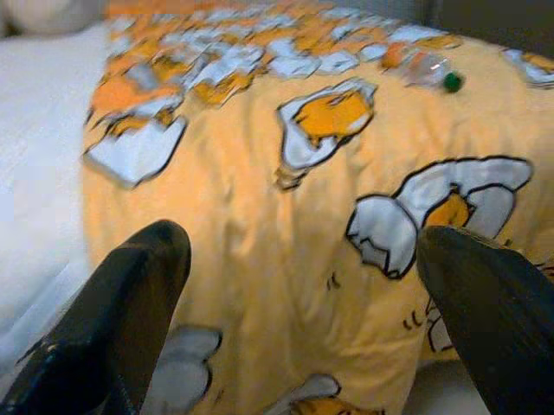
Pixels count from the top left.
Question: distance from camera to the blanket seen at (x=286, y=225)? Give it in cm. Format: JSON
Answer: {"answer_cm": 39.0}

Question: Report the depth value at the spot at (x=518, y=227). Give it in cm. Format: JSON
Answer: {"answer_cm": 52.1}

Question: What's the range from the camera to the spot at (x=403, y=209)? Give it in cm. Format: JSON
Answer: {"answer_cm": 43.0}

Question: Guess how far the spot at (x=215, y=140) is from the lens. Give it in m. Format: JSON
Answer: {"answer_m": 0.456}

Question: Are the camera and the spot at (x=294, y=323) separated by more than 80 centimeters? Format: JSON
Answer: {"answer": false}

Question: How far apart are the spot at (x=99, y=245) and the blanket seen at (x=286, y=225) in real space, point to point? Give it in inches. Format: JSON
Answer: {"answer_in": 7.7}

